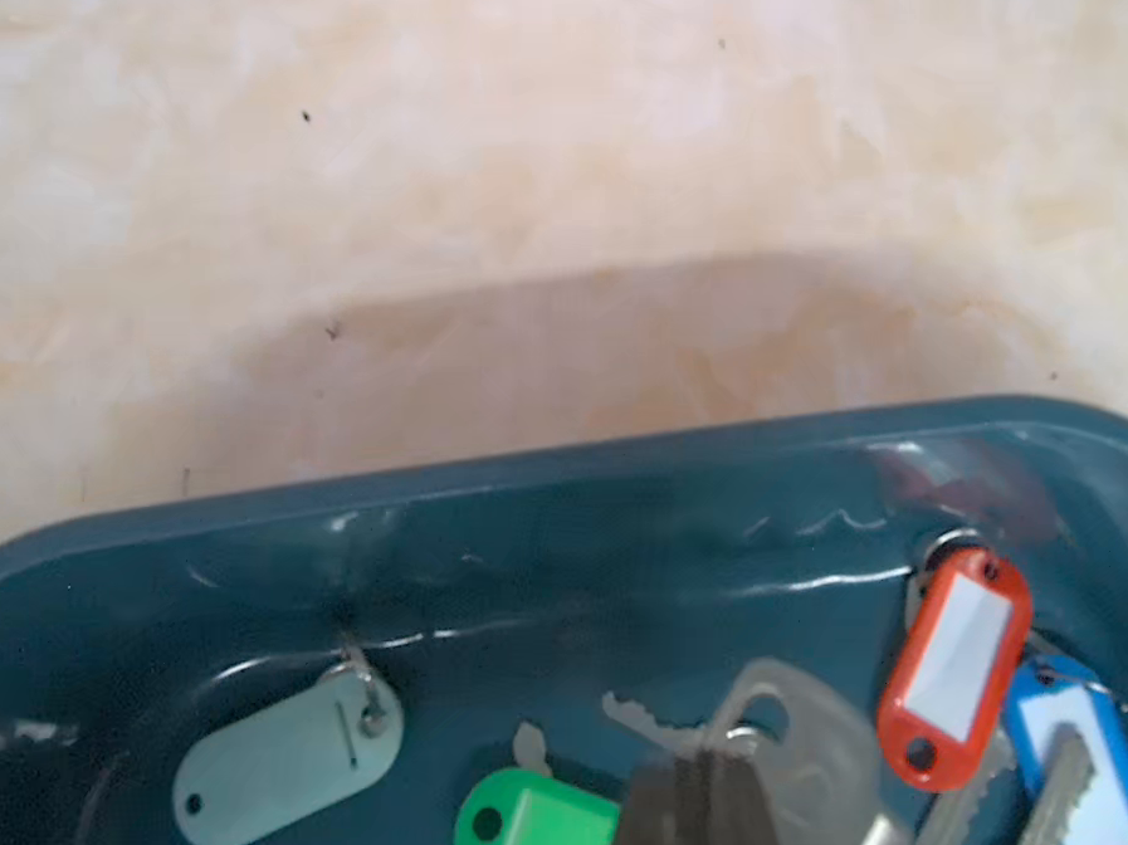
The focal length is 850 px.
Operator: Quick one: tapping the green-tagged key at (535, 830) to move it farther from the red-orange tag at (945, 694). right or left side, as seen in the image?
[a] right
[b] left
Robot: [a] right
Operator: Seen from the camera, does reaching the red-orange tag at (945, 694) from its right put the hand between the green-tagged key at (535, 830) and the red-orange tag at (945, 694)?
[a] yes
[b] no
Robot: [b] no
